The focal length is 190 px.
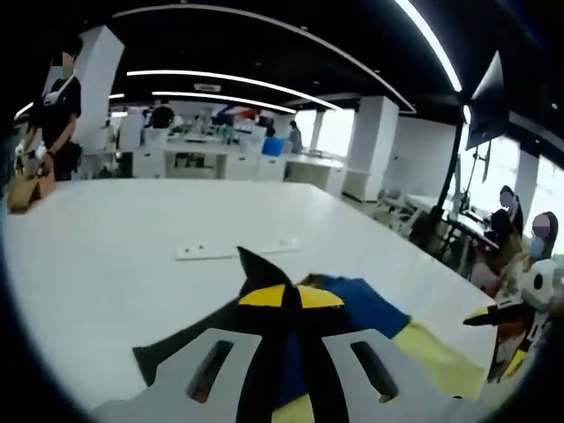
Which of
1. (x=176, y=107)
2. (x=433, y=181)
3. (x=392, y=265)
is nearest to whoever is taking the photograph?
(x=392, y=265)

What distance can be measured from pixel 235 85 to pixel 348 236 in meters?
6.163

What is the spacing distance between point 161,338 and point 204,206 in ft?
1.502

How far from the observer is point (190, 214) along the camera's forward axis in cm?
49.4

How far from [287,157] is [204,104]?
4.810 m

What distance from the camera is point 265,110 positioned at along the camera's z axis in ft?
19.131

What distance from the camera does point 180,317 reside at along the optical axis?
7.88 inches

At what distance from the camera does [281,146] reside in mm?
2548

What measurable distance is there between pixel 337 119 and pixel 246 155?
14.117ft

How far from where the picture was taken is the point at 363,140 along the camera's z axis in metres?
3.920

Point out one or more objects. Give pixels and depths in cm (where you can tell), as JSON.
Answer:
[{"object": "thin white strip", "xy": [217, 251], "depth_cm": 37.1}, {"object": "brown bag", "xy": [26, 190]}, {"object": "dark sleeve", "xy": [265, 269], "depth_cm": 14.3}, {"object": "monitor stand", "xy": [453, 169]}]

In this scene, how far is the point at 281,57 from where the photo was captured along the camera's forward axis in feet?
9.638

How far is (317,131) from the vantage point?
18.646ft

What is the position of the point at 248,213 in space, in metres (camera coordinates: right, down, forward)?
(-0.130, 0.021, 0.584)

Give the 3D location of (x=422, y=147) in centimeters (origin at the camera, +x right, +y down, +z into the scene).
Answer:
(327.6, -146.8, 360.2)

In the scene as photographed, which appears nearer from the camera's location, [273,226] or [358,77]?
[273,226]

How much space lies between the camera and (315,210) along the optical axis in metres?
0.736
